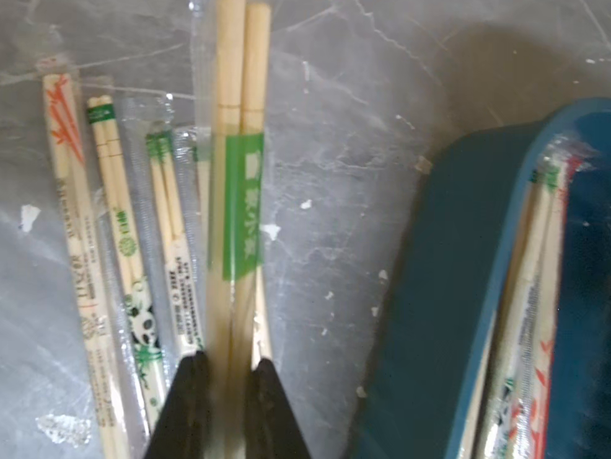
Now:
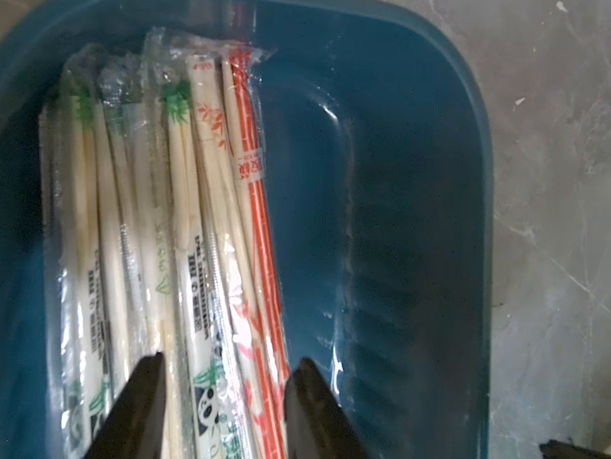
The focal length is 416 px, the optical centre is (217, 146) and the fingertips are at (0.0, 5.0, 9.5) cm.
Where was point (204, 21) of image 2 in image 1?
[603, 137]
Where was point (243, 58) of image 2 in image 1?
[581, 165]
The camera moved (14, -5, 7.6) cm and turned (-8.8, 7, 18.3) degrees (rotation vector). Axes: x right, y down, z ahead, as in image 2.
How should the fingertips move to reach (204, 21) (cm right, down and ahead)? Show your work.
Same point in image 1: (603, 137)
Lens distortion: small
With the camera's turn undone = (603, 137) rotated by (8.8, -7, -18.3) degrees = (500, -29)
Parallax in x = 500 - 204 = 296 px
Pixels from centre = 500 - 217 = 283 px
Depth = (focal length * move right - pixels from centre * move ahead) / parallax = (416 * 14 - 283 * 7.6) / 296 = (5824 - 2150.8) / 296 = 3673.2 / 296 = 12.4 cm
Right of the camera ~ -0.4 cm
Down from the camera ~ -3.5 cm
Offset = (right, down, depth) - fingertips = (-0.4, -3.5, 12.4) - (0.0, 5.0, 9.5) = (-0.4, -8.5, 2.9) cm
Is that point where the fingertips would close? no
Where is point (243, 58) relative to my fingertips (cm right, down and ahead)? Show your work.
Same point in image 1: (581, 165)
Lens distortion: small
With the camera's turn undone = (581, 165) rotated by (8.8, -7, -18.3) degrees = (487, 3)
Parallax in x = 487 - 243 = 244 px
Pixels from centre = 487 - 217 = 270 px
Depth = (focal length * move right - pixels from centre * move ahead) / parallax = (416 * 14 - 270 * 7.6) / 244 = (5824 - 2052) / 244 = 3772 / 244 = 15.5 cm
Right of the camera ~ 1.0 cm
Down from the camera ~ -3.1 cm
Offset = (right, down, depth) - fingertips = (1.0, -3.1, 15.5) - (0.0, 5.0, 9.5) = (1.0, -8.1, 6.0) cm
Is that point where the fingertips would close? no
